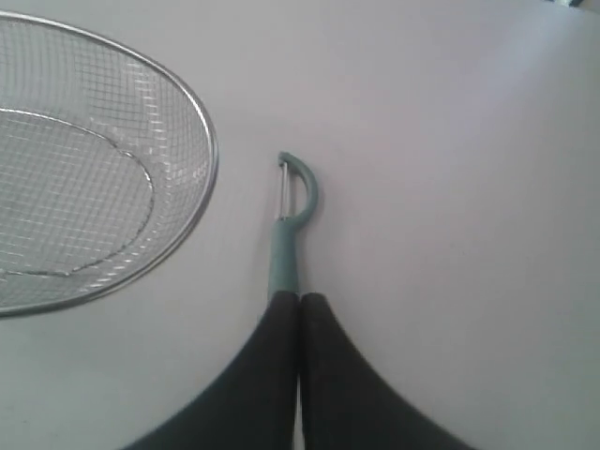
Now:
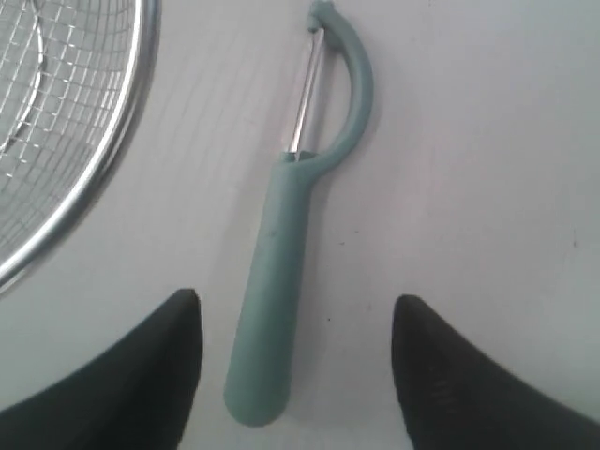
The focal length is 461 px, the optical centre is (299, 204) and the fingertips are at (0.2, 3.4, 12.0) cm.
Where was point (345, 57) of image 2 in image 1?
[300, 175]
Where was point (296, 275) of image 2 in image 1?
[294, 272]
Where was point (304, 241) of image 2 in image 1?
[295, 257]
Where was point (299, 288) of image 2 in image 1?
[298, 281]
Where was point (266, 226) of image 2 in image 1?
[274, 252]
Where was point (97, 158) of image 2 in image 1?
[200, 201]
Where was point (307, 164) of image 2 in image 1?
[291, 220]
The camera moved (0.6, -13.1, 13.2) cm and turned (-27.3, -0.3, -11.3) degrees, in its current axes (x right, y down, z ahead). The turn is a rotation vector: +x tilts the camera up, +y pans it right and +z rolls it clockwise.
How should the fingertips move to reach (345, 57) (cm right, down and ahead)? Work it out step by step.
Same point in image 1: (300, 175)
Lens distortion: small
Corrected for the turn = (300, 175) rotated by (27.3, 0.3, 11.3) degrees = (334, -69)
Disparity in y = -69 − 57 = -126 px
Pixels from centre = -69 − 204 = -273 px
Depth = (focal length × move down − pixels from centre × move ahead) / disparity = (461 × (-13.1) − (-273) × 13.2) / (-126) = (-6039.1 − (-3603.6)) / (-126) = -2435.5 / (-126) = 19.3 cm
Right of the camera = (x − centre x) × depth / focal length = (345 − 299) × 19.3 / 461 = 1.9 cm
Down from the camera = (y − centre y) × depth / focal length = (57 − 204) × 19.3 / 461 = -6.2 cm
Offset = (right, down, depth) − fingertips = (1.9, -6.2, 19.3) − (0.2, 3.4, 12.0) = (1.7, -9.6, 7.3) cm
Between the fingers? no
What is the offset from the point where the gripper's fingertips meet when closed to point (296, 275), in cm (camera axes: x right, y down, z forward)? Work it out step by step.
Same point in image 1: (294, 272)
Lens distortion: small
Corrected for the turn = (294, 272) rotated by (27.3, 0.3, 11.3) degrees = (305, 45)
Disparity in y = 45 − 275 = -230 px
Pixels from centre = 45 − 204 = -159 px
Depth = (focal length × move down − pixels from centre × move ahead) / disparity = (461 × (-13.1) − (-159) × 13.2) / (-230) = (-6039.1 − (-2098.8)) / (-230) = -3940.3 / (-230) = 17.1 cm
Right of the camera = (x − centre x) × depth / focal length = (296 − 299) × 17.1 / 461 = -0.1 cm
Down from the camera = (y − centre y) × depth / focal length = (275 − 204) × 17.1 / 461 = 2.6 cm
Offset = (right, down, depth) − fingertips = (-0.1, 2.6, 17.1) − (0.2, 3.4, 12.0) = (-0.3, -0.8, 5.1) cm
Between the fingers? no
